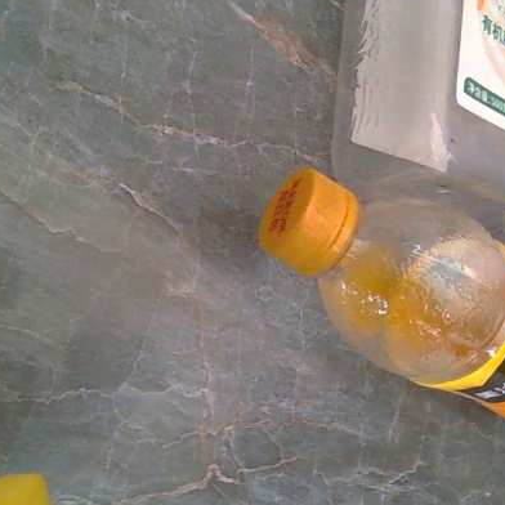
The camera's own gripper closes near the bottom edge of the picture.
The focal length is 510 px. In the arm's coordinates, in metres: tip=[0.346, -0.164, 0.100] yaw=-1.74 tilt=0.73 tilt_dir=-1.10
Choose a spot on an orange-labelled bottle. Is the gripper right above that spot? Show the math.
Orange-labelled bottle: at (488, 326)
Going straight down, the gripper lands at: (141, 399)
Gap right in the picture: about 0.097 m
Gap up in the picture: about 0.022 m
Picture right, in the arm's axes = (cos(yaw), sin(yaw)) = (cos(-1.74), sin(-1.74)) = (-0.168, -0.986)
Picture up, in the arm's axes = (-sin(yaw), cos(yaw)) = (0.986, -0.168)
Move = gap right * picture right + gap up * picture up = 0.097 * (-0.168, -0.986) + 0.022 * (0.986, -0.168) = (0.005, -0.099) m
Target = tip + move = (0.346, -0.164) + (0.005, -0.099) = (0.351, -0.263) m
Length of the move = sqrt(0.005^2 + (-0.099)^2) = 0.099 m
Lined up (within 0.02 m)? 0.099 >= 0.02, so no
